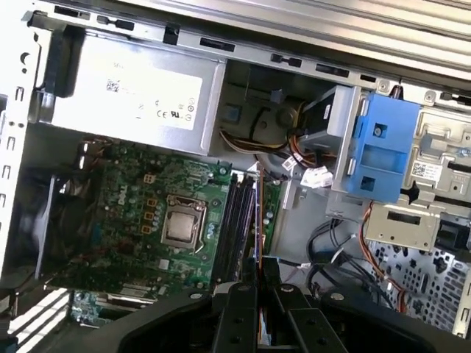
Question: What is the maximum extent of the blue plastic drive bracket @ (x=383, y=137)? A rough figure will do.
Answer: Roughly 0.08m.

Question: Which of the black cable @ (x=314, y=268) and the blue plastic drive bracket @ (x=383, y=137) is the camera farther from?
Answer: The black cable, I'd say.

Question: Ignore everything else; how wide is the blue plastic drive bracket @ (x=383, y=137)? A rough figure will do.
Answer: That'd be about 0.05m.

